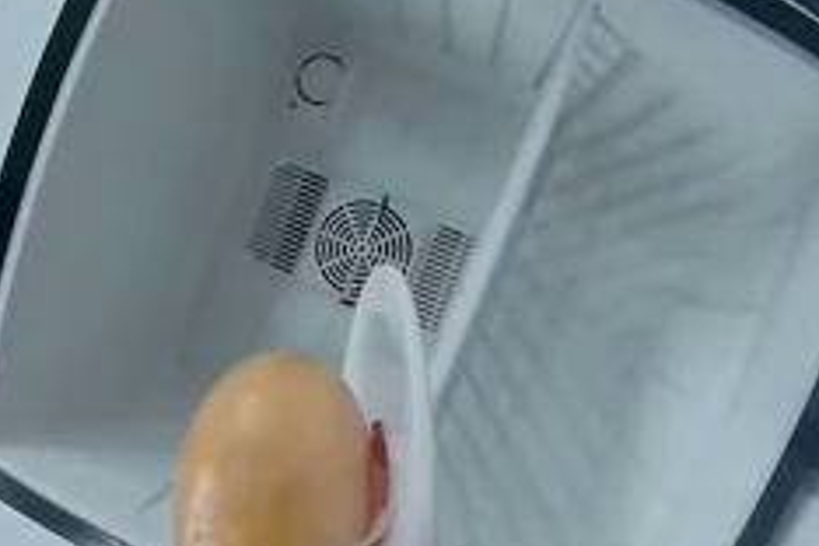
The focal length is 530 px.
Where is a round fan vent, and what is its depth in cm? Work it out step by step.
Pixel: (362, 236)
Edge pixels: (319, 271), (400, 217)
Span in pixels = √((400 − 319)² + (271 − 217)²) = 97 px
Real span ≈ 8.3 cm
Distance = focal length × real span / span in pixels = 530 × 8.3 / 97 = 45.4 cm
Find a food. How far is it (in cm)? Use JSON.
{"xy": [285, 474], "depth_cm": 13.7}
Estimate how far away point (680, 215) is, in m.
0.43
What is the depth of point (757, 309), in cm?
29.7
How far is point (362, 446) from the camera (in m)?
0.15
